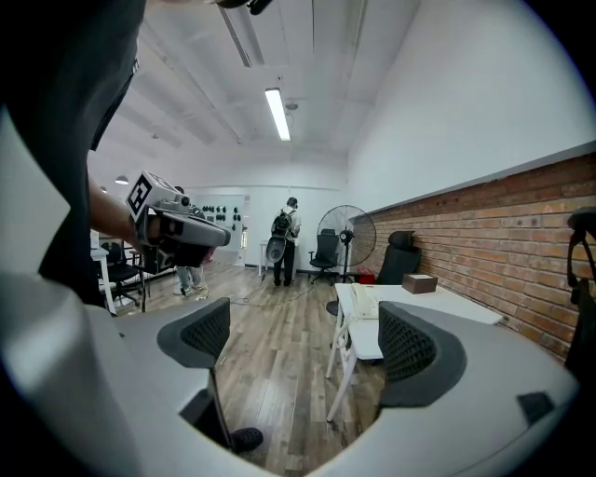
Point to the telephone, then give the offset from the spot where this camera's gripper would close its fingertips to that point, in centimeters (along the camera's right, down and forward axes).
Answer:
[361, 299], offset (26.9, 21.7, 43.2)

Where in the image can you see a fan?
(349, 234)

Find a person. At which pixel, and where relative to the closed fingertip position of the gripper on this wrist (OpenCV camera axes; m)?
(290, 257), offset (-0.176, 0.378, 2.629)

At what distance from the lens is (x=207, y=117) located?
2.399 meters

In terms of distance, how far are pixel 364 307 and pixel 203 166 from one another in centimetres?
514.6

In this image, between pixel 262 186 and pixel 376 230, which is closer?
pixel 376 230

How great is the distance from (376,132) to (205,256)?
2426 mm

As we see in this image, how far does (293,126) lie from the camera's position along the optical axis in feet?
8.671

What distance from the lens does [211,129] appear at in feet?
9.592

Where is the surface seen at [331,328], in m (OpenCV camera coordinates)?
(0.364, 1.072, 1.443)

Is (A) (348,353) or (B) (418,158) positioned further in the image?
(B) (418,158)

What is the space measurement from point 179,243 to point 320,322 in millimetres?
1781

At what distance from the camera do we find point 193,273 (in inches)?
78.74

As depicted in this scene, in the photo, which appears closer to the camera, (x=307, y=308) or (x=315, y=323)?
(x=315, y=323)

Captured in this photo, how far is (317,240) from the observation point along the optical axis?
342.7 cm

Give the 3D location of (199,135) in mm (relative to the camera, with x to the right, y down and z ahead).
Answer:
(-2809, -2820, 3004)

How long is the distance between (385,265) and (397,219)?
1.838 ft

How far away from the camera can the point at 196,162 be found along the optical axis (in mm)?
3674

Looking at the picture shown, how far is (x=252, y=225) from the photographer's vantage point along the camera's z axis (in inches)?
141.84

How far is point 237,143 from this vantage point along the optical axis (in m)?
3.438
